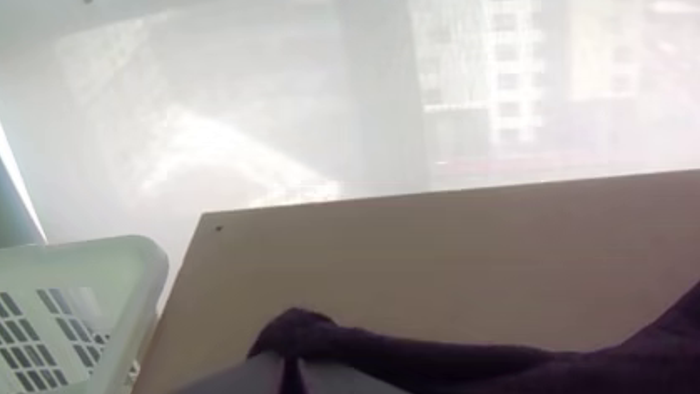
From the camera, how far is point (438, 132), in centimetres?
71.1 centimetres
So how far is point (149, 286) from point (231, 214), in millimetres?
120 millimetres
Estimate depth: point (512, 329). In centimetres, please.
36.5 centimetres
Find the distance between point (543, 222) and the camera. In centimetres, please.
44.6 centimetres
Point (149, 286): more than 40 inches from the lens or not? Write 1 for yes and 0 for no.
0
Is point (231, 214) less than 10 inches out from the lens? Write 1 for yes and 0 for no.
0
